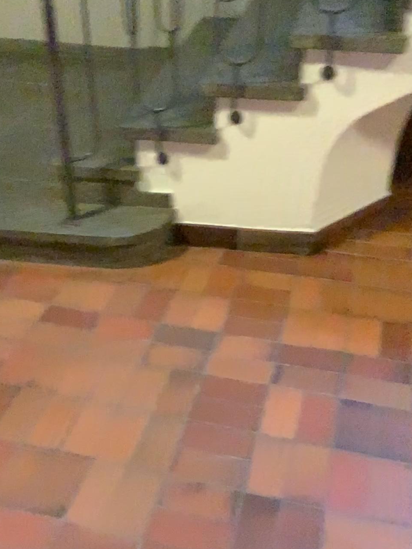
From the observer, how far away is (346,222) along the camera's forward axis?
9.41 ft

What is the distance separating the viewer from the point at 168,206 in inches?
103

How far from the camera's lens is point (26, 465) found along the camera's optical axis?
177 cm

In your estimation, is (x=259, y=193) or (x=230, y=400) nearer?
(x=230, y=400)

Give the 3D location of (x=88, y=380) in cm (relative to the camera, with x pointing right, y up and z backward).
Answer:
(-36, -32, -205)

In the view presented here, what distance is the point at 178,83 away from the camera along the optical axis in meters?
2.96

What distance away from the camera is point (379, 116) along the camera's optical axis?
100 inches

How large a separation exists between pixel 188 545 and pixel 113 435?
16.0 inches

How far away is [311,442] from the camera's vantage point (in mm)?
1848

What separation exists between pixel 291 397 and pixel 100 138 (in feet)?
4.57

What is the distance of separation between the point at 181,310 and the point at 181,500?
0.80m

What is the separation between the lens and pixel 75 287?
8.08ft

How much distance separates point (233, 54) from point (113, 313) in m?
1.37

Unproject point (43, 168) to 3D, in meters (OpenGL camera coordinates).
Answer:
(-0.70, 0.46, -2.93)

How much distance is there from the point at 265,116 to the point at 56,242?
89cm

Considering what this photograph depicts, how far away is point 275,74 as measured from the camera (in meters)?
2.52

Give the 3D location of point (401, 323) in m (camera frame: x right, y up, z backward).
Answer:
(0.65, -0.16, -2.29)

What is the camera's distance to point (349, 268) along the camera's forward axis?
2.58 meters

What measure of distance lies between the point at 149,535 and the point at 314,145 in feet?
4.78
